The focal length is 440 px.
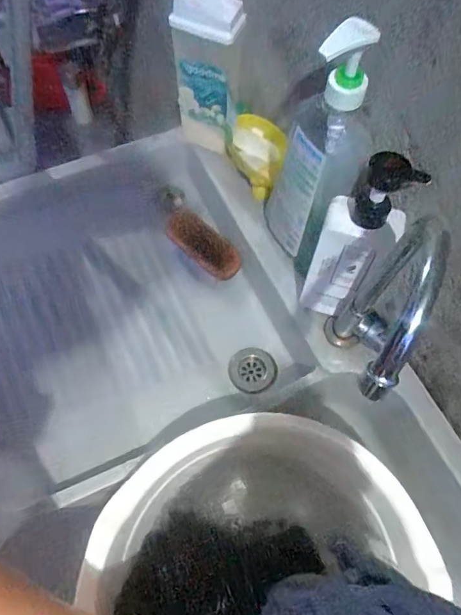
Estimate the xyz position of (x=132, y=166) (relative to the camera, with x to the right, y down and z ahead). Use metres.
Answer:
(-0.160, -0.229, 0.737)

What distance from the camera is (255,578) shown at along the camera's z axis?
516 mm

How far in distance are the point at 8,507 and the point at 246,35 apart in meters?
0.638

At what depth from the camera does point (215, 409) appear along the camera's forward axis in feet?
1.864

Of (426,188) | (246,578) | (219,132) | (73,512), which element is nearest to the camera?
(426,188)

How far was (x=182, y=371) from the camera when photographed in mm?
612

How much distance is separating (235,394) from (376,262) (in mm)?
247

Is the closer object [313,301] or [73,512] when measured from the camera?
[73,512]

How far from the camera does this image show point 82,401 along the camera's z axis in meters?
0.579

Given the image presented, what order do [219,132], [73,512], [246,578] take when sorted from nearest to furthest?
1. [73,512]
2. [246,578]
3. [219,132]

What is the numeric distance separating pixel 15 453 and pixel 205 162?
50.3 centimetres

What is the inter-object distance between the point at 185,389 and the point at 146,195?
0.346 m

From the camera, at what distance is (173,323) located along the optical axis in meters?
0.658

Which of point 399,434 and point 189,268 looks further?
point 189,268

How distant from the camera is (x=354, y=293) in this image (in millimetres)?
518

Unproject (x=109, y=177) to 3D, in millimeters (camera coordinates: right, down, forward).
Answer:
(-194, -208, 726)

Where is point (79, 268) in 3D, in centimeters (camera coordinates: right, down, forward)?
(-22.9, -5.8, 67.6)

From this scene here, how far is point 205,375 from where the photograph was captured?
0.599m

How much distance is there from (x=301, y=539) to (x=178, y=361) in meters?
0.281

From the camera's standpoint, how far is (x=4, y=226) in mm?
673

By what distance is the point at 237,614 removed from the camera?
48.6cm

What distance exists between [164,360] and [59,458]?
186 mm

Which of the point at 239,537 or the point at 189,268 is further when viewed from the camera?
the point at 189,268
